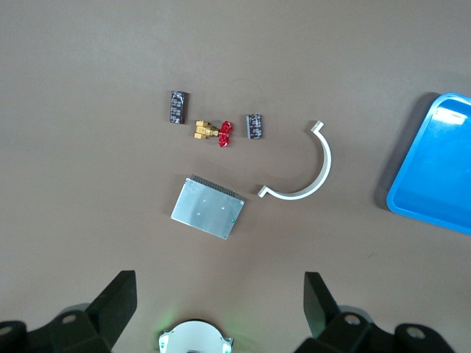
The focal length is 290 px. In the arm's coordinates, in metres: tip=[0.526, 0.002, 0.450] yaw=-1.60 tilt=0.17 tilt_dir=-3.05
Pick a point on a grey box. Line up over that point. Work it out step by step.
Grey box: pixel (207, 206)
Where the gripper would land: (228, 153)
Error right in the image ≈ -0.047 m
Error up in the image ≈ -0.105 m
Image right, in the arm's axes = (cos(yaw), sin(yaw)) = (cos(-1.60), sin(-1.60)) = (-0.029, -1.000)
Image up, in the arm's axes = (-sin(yaw), cos(yaw)) = (1.000, -0.029)
Move = error right * image right + error up * image up = -0.047 * (-0.029, -1.000) + (-0.105) * (1.000, -0.029) = (-0.104, 0.050) m
Goal = tip + move = (0.526, 0.002) + (-0.104, 0.050) = (0.422, 0.052) m
Distance to move = sqrt((-0.104)^2 + 0.050^2) = 0.115 m
Lined up before the move (within 0.02 m)? 0.115 >= 0.02, so no
